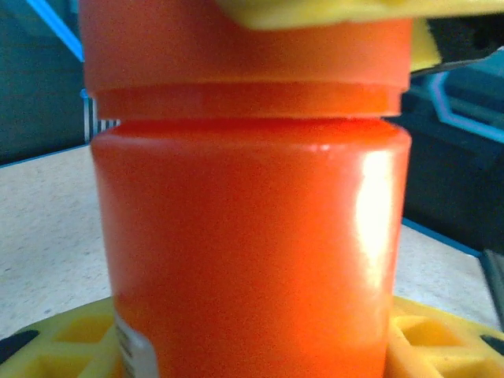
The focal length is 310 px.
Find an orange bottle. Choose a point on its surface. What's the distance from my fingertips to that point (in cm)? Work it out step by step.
Where the fingertips would meet: pixel (256, 301), depth: about 9.3 cm
Orange bottle: pixel (250, 201), depth: about 4.2 cm
Ahead = object depth - fingertip depth = 4.2 - 9.3 = -5.1 cm
Right of the fingertips: about -0.1 cm
Down from the fingertips: about -3.3 cm
Distance = sqrt(ahead^2 + right^2 + down^2) = sqrt((-5.1)^2 + (-0.1)^2 + (-3.3)^2) = 6.1 cm
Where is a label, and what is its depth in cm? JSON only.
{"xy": [137, 350], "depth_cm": 5.7}
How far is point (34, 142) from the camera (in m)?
0.493
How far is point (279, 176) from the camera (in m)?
0.041
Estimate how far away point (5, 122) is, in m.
0.444
